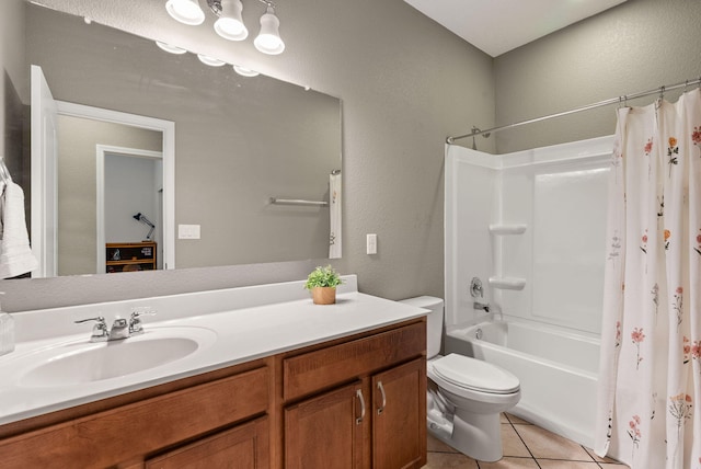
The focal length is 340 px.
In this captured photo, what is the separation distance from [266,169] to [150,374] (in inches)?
41.7

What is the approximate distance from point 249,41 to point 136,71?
1.75 feet

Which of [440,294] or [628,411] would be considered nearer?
[628,411]

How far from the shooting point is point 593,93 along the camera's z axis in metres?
2.46

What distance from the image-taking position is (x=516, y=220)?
2814 millimetres

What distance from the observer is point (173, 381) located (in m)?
0.89

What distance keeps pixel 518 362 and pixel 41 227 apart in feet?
7.93

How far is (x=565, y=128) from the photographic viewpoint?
102 inches

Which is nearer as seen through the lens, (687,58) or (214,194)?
(214,194)

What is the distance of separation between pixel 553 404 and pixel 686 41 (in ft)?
7.54

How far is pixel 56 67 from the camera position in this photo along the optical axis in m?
1.20

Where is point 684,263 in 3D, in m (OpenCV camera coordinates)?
(1.53, 0.13, 1.58)

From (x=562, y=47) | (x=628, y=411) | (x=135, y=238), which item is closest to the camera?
(x=135, y=238)

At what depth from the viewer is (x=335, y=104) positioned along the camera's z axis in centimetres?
190

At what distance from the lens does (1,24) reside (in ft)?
3.60

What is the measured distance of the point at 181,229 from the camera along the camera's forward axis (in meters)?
1.44

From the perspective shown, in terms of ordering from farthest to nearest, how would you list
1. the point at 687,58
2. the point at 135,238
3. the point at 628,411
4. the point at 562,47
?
the point at 562,47, the point at 687,58, the point at 628,411, the point at 135,238

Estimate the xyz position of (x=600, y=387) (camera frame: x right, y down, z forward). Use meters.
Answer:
(1.30, 0.80, 1.79)

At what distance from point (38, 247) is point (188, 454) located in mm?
861

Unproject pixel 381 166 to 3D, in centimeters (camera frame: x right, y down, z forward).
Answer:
(19, -42, 211)

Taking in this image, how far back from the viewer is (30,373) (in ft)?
2.98

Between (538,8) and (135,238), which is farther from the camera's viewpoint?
(538,8)

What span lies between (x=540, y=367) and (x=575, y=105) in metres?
1.89
